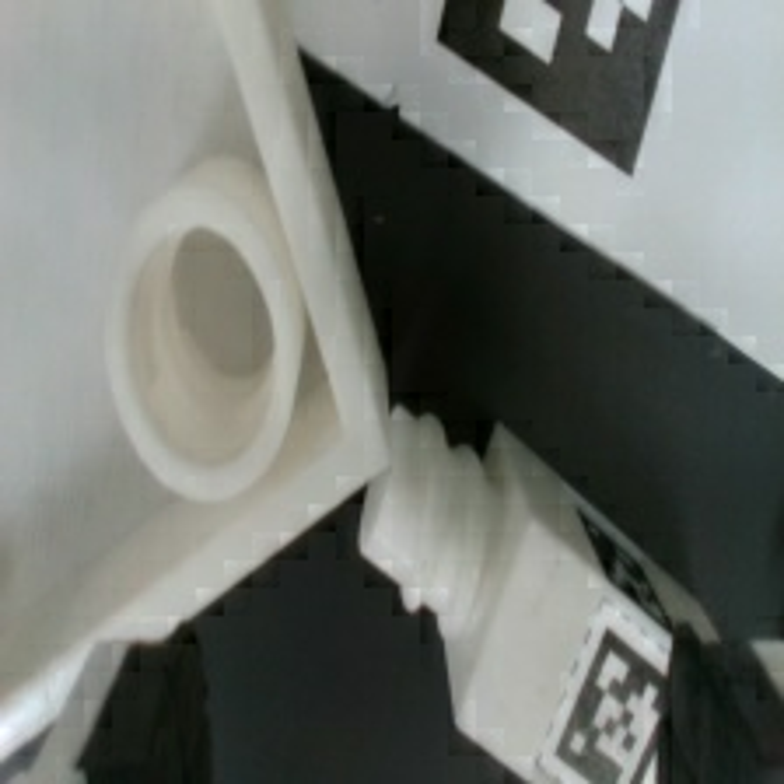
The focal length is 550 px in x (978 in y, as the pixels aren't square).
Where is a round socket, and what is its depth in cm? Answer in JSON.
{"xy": [211, 334], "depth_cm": 12.6}
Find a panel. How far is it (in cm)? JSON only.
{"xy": [106, 176], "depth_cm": 12.2}
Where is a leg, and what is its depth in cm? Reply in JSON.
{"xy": [526, 603], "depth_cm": 11.3}
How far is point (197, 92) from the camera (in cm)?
11.9
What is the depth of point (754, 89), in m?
0.12
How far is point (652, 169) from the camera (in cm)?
12.8
